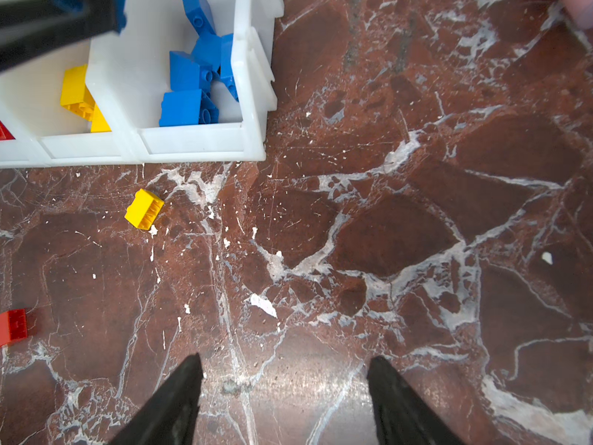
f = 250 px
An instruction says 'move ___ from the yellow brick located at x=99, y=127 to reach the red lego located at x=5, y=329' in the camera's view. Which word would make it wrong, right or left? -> Right.
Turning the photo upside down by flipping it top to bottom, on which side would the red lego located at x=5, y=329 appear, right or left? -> Left.
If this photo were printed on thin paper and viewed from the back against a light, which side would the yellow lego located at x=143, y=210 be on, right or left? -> Right.
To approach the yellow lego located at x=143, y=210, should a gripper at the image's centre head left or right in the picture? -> Left.
